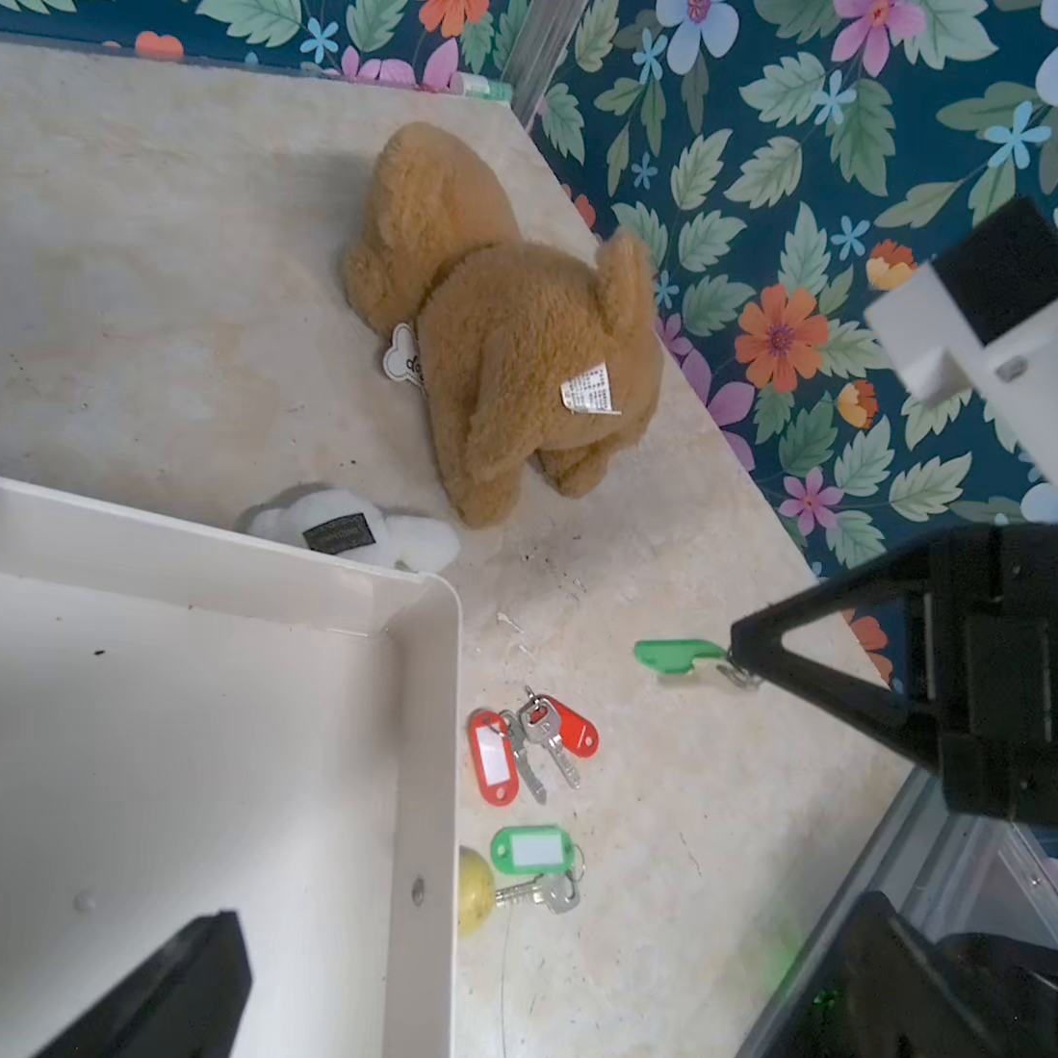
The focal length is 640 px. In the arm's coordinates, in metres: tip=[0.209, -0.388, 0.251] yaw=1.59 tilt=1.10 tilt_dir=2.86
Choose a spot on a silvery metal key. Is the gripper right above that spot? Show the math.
Silvery metal key: at (540, 719)
Spot straight below the gripper: (316, 979)
Gap right in the image ≈ 0.117 m
Gap up in the image ≈ 0.127 m
Image right, in the arm's axes = (cos(yaw), sin(yaw)) = (cos(1.59), sin(1.59)) = (-0.019, 1.000)
Image up, in the arm's axes = (-sin(yaw), cos(yaw)) = (-1.000, -0.019)
Move = gap right · image right + gap up · image up = 0.117 · (-0.019, 1.000) + 0.127 · (-1.000, -0.019) = (-0.129, 0.115) m
Target = tip + move = (0.209, -0.388) + (-0.129, 0.115) = (0.080, -0.273) m
Length of the move = √((-0.129)² + 0.115²) = 0.173 m
Lined up (within 0.02 m)? 0.173 ≥ 0.02, so no
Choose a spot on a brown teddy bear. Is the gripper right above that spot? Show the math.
Brown teddy bear: at (514, 315)
Spot straight below the gripper: (316, 979)
Gap right in the image ≈ 0.039 m
Gap up in the image ≈ 0.288 m
Image right, in the arm's axes = (cos(yaw), sin(yaw)) = (cos(1.59), sin(1.59)) = (-0.019, 1.000)
Image up, in the arm's axes = (-sin(yaw), cos(yaw)) = (-1.000, -0.019)
Move = gap right · image right + gap up · image up = 0.039 · (-0.019, 1.000) + 0.288 · (-1.000, -0.019) = (-0.289, 0.034) m
Target = tip + move = (0.209, -0.388) + (-0.289, 0.034) = (-0.080, -0.354) m
Length of the move = √((-0.289)² + 0.034²) = 0.291 m
Lined up (within 0.02 m)? 0.291 ≥ 0.02, so no
